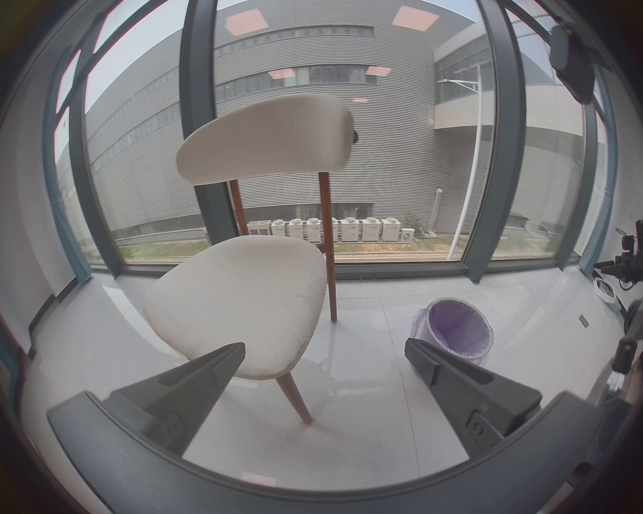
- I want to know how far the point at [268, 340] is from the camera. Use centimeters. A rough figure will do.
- 21 cm
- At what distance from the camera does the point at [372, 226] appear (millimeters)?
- 910 mm
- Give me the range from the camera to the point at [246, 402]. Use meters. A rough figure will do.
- 0.44 m
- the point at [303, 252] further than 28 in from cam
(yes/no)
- no
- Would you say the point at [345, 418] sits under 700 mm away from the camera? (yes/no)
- yes
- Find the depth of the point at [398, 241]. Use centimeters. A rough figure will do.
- 95 cm
